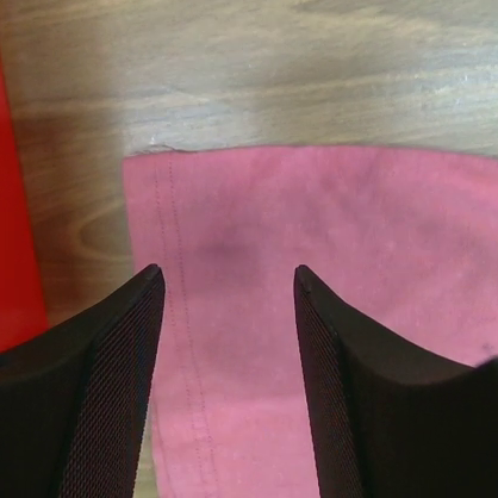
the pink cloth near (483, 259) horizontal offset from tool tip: right 0.101 meters
